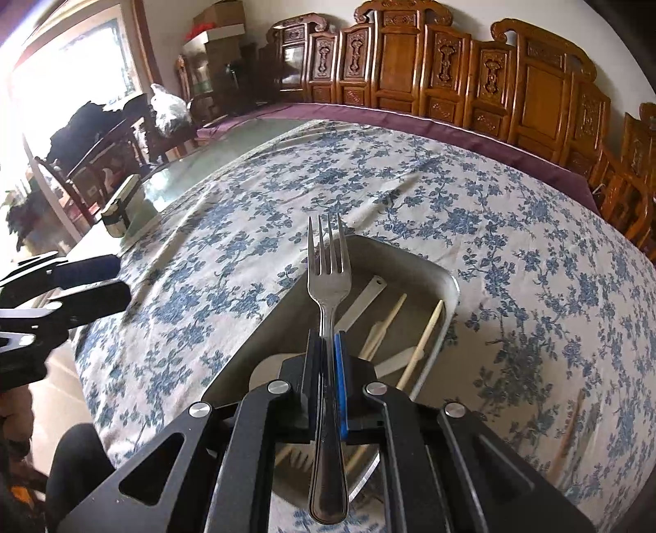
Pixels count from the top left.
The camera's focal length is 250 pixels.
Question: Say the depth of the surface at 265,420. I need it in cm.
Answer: 6.3cm.

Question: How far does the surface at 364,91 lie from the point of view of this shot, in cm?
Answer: 105.3cm.

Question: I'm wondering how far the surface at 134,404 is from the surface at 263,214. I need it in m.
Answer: 0.312m.

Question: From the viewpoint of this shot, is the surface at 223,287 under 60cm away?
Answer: Yes.

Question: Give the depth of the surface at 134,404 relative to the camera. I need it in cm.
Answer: 19.0cm.

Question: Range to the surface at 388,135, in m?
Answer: 0.516m.

